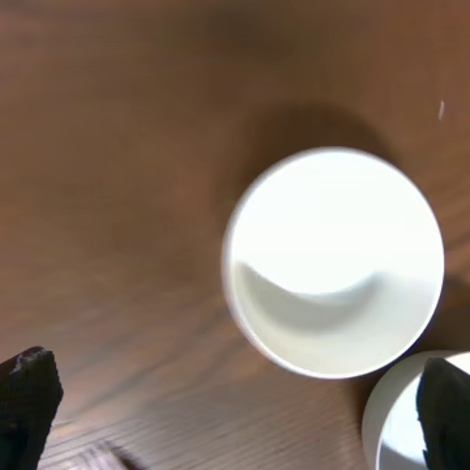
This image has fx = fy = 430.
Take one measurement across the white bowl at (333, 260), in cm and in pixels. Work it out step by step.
Real span ≈ 12.0 cm
Opposite edges: (332, 148), (332, 377)
Apparent span = 377 - 148 = 229 px
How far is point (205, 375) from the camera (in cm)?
25.2
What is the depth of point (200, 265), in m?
0.252
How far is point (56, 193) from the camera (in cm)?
24.2
